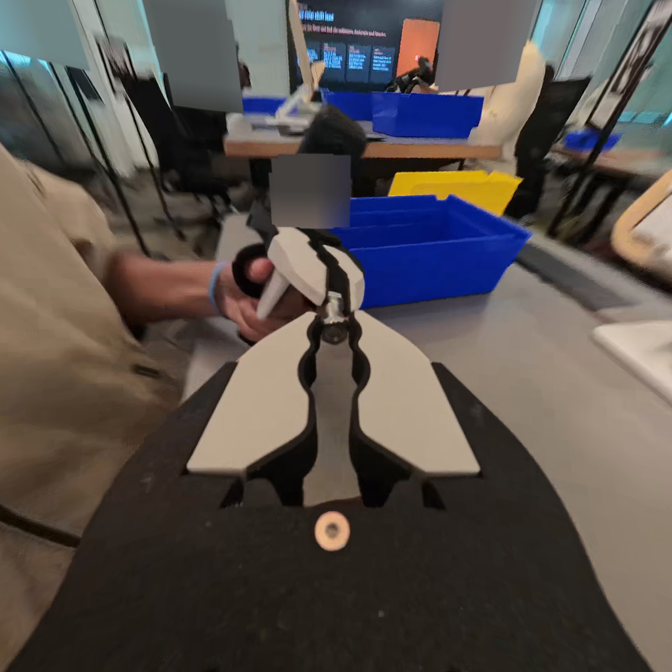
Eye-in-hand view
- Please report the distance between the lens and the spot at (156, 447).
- 6.7 cm.
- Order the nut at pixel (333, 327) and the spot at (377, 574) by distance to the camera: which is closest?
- The spot at (377, 574).
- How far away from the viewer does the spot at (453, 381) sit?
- 8.7 cm.
